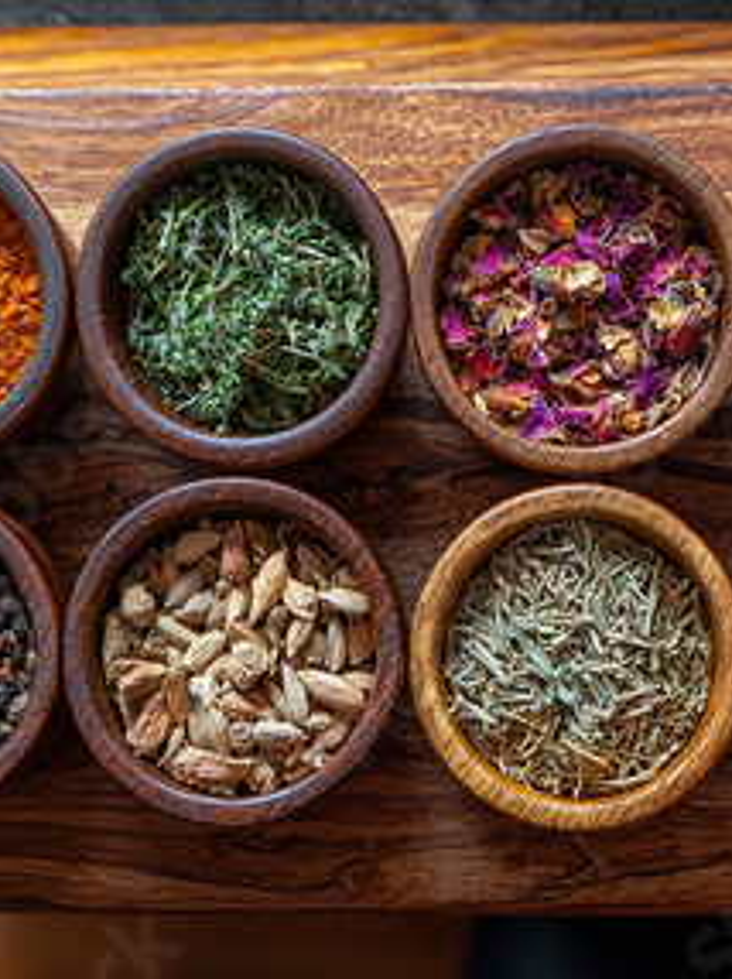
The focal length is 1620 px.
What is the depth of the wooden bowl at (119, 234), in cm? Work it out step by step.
Endpoints: (240, 127), (240, 470)
Physical size ≈ 8.2 cm
Size in the image = 470 − 127 = 343 px
Depth = focal length × physical size ÷ size in the image = 1620 × 8.2 ÷ 343 = 38.7 cm
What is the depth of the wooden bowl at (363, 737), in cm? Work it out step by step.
Endpoints: (232, 476), (232, 828)
Physical size ≈ 8.4 cm
Size in the image = 828 − 476 = 352 px
Depth = focal length × physical size ÷ size in the image = 1620 × 8.4 ÷ 352 = 38.7 cm
